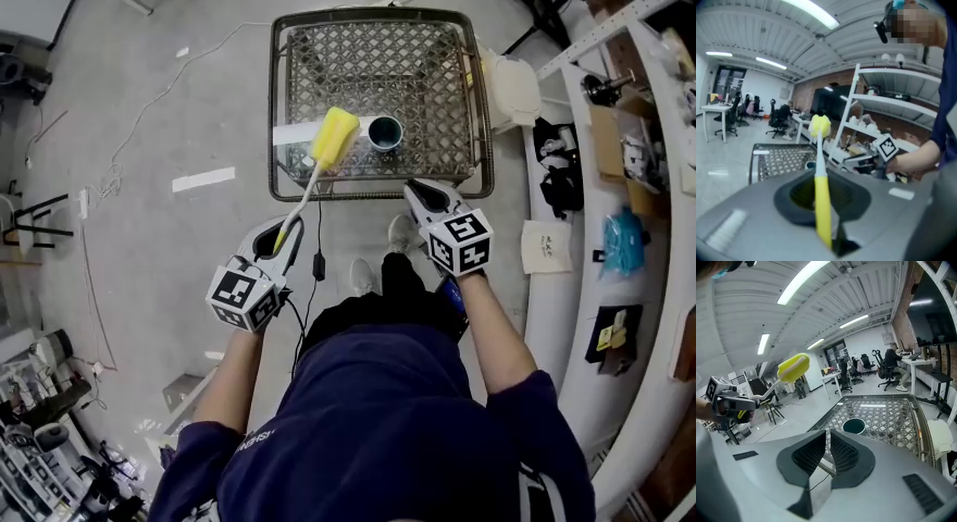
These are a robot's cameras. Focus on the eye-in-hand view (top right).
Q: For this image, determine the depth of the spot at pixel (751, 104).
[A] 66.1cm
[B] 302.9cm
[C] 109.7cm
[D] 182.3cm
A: D
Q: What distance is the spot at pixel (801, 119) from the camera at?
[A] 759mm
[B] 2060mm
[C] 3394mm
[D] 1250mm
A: B
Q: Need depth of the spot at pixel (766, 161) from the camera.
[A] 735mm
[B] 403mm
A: B
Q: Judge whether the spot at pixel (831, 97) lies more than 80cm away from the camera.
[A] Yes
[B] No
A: A
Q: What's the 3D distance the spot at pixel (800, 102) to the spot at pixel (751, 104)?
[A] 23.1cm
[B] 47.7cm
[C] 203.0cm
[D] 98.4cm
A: C
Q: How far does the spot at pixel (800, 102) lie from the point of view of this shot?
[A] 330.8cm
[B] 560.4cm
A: A
